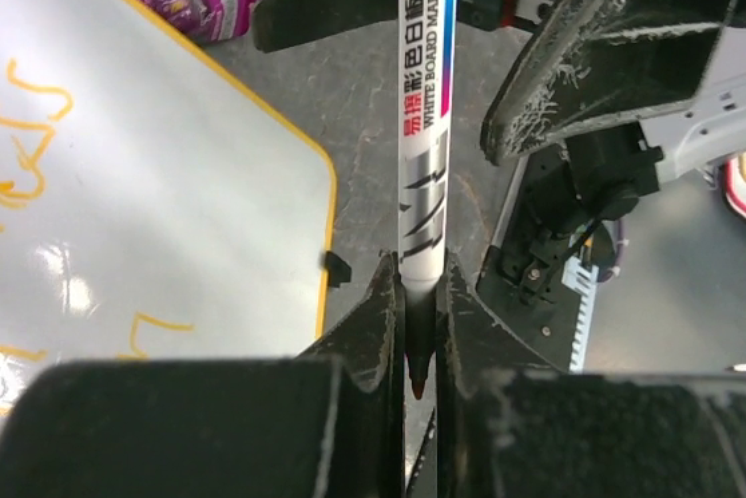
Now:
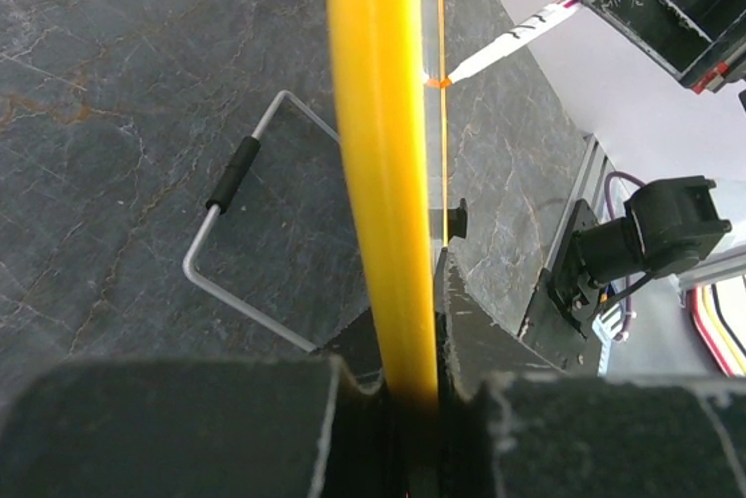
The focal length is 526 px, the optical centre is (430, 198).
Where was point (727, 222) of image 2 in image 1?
[659, 150]
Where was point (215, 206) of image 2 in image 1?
hidden
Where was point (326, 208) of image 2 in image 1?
hidden
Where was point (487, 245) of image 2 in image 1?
hidden
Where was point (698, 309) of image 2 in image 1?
[734, 186]
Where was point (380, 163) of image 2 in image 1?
moved
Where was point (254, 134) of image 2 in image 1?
hidden
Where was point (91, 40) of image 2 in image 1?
out of view
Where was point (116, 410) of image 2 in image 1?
on the gripper
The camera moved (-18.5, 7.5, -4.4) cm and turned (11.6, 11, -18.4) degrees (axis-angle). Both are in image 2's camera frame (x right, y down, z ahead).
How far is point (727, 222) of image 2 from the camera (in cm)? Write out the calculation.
In image 1: (659, 150)
Lens distortion: small
With the camera's turn undone = (659, 150) rotated by (-11.6, -11, 18.4) degrees = (537, 311)
Parallax in x = 537 - 727 = -190 px
Pixels from centre = 537 - 430 = 107 px
Depth = (focal length · move right - pixels from centre · move ahead) / parallax = (526 · (-18.5) - 107 · (-4.4)) / (-190) = (-9731 - (-470.8)) / (-190) = -9260.2 / (-190) = 48.7 cm
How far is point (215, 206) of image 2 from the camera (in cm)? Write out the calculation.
In image 1: hidden, so can't triangulate
Estimated depth ≈ 26.9 cm
